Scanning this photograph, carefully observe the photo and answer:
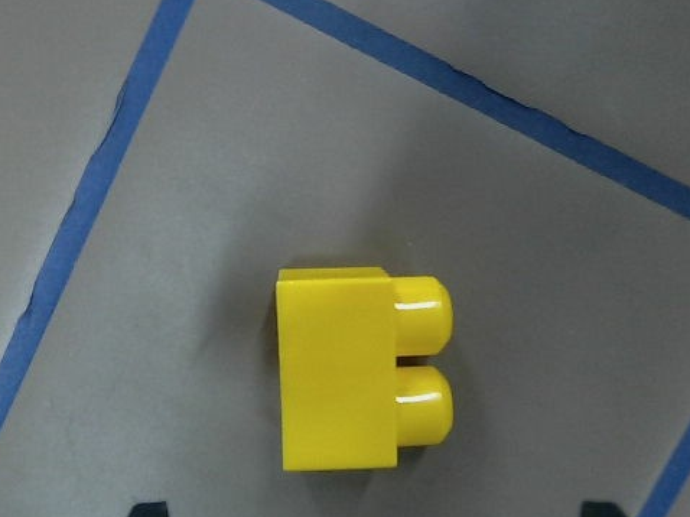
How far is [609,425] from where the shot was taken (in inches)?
9.80

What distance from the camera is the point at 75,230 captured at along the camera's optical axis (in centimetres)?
23.1

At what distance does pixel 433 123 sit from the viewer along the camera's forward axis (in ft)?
0.77

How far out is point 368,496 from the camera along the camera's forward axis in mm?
247

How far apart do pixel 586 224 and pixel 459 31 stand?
81mm

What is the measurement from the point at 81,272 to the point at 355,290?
0.326 ft

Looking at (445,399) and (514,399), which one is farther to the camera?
(514,399)

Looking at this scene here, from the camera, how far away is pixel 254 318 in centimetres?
23.8

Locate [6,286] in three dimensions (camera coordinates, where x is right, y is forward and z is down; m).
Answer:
(-0.119, 0.232, 0.010)

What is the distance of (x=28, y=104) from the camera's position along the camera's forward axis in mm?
226

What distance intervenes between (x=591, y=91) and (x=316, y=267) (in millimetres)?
113

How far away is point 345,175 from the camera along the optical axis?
234 millimetres

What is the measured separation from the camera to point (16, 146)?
0.745 ft

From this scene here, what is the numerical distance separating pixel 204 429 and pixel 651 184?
0.18m

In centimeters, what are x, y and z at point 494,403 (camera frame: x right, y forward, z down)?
(5.5, 24.6, 5.3)

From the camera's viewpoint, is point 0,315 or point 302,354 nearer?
point 302,354

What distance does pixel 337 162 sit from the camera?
0.767 feet

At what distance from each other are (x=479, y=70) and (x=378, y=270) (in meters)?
0.08

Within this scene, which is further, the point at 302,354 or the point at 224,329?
the point at 224,329

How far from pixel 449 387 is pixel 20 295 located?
0.16m

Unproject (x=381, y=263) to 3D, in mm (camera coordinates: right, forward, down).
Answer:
(13, 238, 2)
